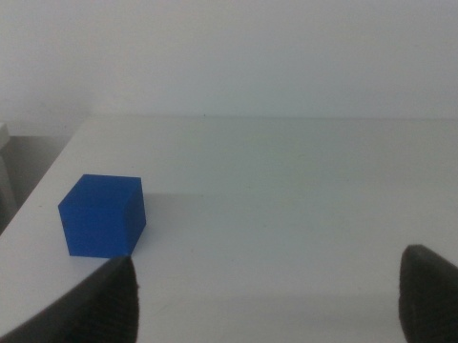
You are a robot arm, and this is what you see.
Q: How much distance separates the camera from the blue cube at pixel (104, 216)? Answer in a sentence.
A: The range from the camera to the blue cube at pixel (104, 216) is 343 mm.
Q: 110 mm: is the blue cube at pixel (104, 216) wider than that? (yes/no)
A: No
